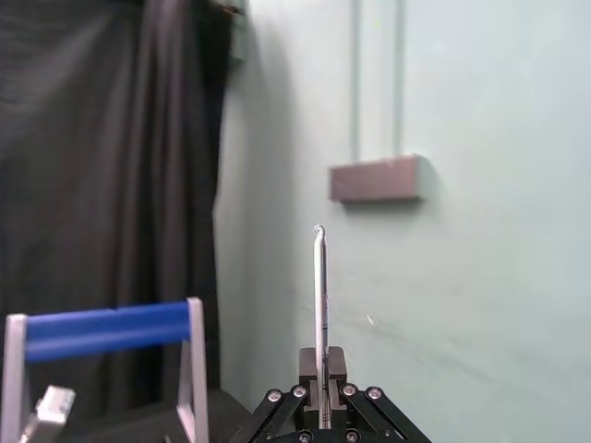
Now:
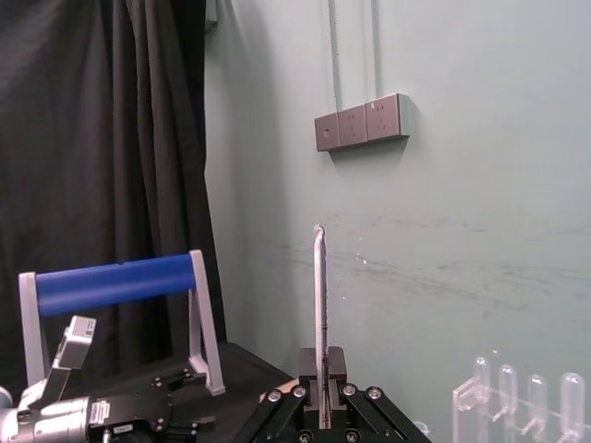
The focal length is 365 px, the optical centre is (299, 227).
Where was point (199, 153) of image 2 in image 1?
[211, 191]
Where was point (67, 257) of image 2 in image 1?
[71, 281]
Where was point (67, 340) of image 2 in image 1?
[38, 417]
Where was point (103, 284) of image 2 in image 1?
[96, 331]
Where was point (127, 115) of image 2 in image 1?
[146, 147]
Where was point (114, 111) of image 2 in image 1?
[133, 142]
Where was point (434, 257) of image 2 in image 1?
[443, 328]
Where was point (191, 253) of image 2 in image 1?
[189, 301]
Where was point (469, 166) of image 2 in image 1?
[486, 238]
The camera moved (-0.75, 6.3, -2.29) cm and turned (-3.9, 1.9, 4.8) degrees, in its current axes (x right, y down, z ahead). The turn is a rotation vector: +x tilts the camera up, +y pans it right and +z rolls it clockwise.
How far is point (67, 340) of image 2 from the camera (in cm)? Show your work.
Match in image 1: (38, 417)
Lens distortion: small
Corrected for the turn = (38, 417) rotated by (3.9, -1.9, -4.8) degrees = (45, 412)
Shift in y = 412 − 340 = 72 px
Pixels from centre = 412 − 227 = 185 px
Depth = (focal length × move down − pixels from centre × move ahead) / shift = (365 × 6.3 − 185 × (-2.29)) / 72 = (2299.5 − (-423.65)) / 72 = 2723.15 / 72 = 37.8 cm
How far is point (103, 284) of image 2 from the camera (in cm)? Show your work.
Match in image 1: (96, 331)
Lens distortion: small
Corrected for the turn = (96, 331) rotated by (3.9, -1.9, -4.8) degrees = (92, 323)
Shift in y = 323 − 284 = 39 px
Pixels from centre = 323 − 227 = 96 px
Depth = (focal length × move down − pixels from centre × move ahead) / shift = (365 × 6.3 − 96 × (-2.29)) / 39 = (2299.5 − (-219.84)) / 39 = 2519.34 / 39 = 64.6 cm
